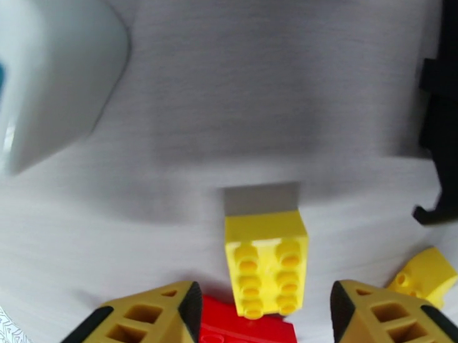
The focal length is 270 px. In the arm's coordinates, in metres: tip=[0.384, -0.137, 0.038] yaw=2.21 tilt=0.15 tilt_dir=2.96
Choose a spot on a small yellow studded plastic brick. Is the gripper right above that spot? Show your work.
Small yellow studded plastic brick: at (266, 244)
Where the gripper would land: (262, 283)
Gap right in the image ≈ 0.001 m
Gap up in the image ≈ 0.020 m
Image right, in the arm's axes = (cos(yaw), sin(yaw)) = (cos(2.21), sin(2.21)) = (-0.597, 0.803)
Image up, in the arm's axes = (-sin(yaw), cos(yaw)) = (-0.803, -0.597)
Move = gap right · image right + gap up · image up = 0.001 · (-0.597, 0.803) + 0.020 · (-0.803, -0.597) = (-0.017, -0.011) m
Goal = tip + move = (0.384, -0.137) + (-0.017, -0.011) = (0.367, -0.148) m
Distance to move = √((-0.017)² + (-0.011)²) = 0.02025 m
Lined up (within 0.02 m)? 0.02025 ≥ 0.02, so no
